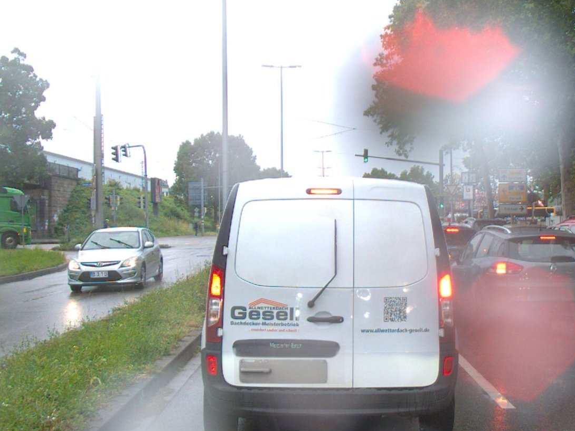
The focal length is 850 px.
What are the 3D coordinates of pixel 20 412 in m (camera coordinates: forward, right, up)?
(5.68, -1.73, -1.22)

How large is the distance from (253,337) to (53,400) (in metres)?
1.73

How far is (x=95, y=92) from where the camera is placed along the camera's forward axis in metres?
53.2

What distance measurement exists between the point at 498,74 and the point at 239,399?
31127 millimetres

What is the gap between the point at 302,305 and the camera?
18.0ft

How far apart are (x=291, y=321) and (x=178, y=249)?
84cm

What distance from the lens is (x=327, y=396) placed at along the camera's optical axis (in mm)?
5377

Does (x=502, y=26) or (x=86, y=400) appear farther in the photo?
(x=502, y=26)

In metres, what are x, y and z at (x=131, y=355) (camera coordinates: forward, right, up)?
(7.91, -1.42, -1.22)

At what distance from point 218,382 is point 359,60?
2.16 metres

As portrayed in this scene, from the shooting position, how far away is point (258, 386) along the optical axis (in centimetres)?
545

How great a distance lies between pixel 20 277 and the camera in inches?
1078

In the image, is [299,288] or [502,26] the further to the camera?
[502,26]

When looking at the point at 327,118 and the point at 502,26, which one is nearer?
the point at 327,118

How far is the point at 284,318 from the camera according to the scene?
5479 millimetres

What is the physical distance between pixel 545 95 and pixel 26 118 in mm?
20163

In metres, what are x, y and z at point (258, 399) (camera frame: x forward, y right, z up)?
(5.42, -0.18, -1.11)

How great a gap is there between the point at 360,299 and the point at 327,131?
1051mm

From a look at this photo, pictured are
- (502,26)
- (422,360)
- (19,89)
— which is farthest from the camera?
(19,89)

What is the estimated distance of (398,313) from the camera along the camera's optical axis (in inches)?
214

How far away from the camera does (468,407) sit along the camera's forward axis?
538 cm

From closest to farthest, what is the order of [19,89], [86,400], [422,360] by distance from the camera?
[422,360]
[86,400]
[19,89]

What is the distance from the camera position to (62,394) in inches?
250
